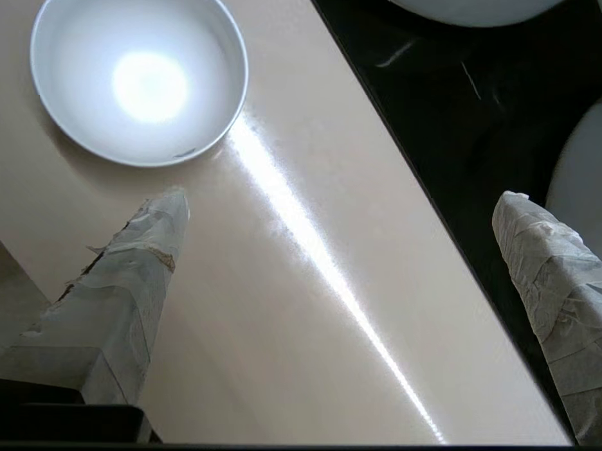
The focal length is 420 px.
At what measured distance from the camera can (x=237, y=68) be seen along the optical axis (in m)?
0.26

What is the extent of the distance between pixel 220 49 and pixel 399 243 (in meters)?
0.20

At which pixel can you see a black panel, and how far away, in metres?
(474, 121), 0.358 metres

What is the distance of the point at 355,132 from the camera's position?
33.4 centimetres

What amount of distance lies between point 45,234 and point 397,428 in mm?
314

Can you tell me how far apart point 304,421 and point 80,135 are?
262 millimetres

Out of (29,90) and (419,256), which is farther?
(419,256)

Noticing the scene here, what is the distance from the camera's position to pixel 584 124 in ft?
1.20

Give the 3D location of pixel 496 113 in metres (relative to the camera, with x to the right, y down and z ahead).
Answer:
(0.171, -0.098, 0.363)

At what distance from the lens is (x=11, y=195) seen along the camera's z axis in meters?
0.28

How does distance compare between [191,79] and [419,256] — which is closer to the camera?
[191,79]

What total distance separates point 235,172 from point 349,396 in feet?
0.67

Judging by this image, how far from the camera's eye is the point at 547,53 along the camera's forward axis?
37.2 centimetres

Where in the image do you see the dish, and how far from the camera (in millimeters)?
(139, 76), 286 millimeters

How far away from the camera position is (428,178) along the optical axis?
0.35 m

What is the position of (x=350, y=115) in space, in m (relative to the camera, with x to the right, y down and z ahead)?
(0.040, -0.087, 0.333)

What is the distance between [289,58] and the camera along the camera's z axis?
31.9 cm

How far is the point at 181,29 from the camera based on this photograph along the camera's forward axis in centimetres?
27.4
